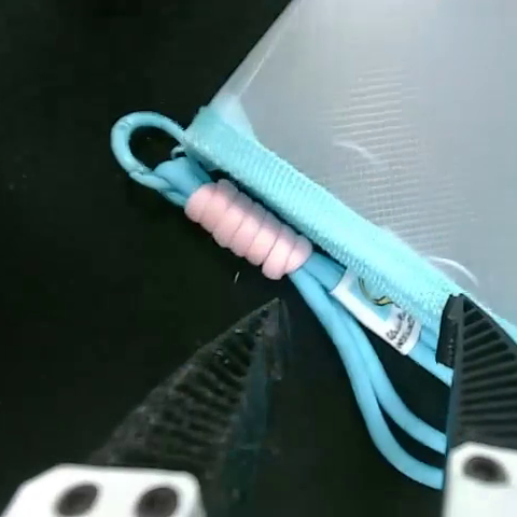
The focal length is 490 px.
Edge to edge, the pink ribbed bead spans 0.6 inches.
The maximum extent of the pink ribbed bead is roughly 1.4 inches.
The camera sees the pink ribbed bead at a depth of 5.3 inches.
